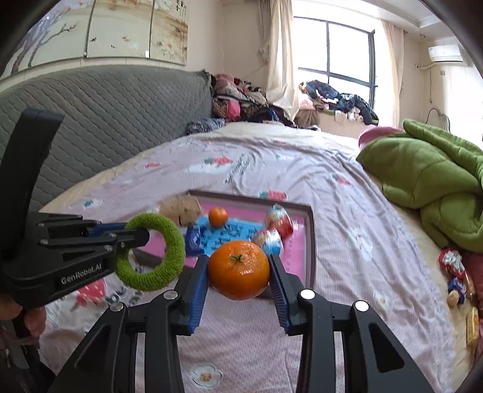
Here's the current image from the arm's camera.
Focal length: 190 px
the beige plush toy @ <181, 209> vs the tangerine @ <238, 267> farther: beige plush toy
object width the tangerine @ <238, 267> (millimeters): 35
